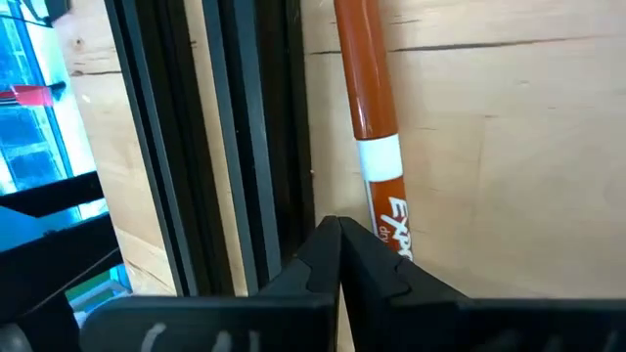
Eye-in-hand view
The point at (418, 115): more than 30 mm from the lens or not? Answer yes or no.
Yes.
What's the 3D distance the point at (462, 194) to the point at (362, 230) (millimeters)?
30 mm.
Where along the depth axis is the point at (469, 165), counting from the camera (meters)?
0.070 m.
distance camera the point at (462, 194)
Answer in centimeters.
7.3 cm.
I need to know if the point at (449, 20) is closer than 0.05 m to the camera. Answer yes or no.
No.
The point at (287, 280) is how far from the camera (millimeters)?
63 mm.
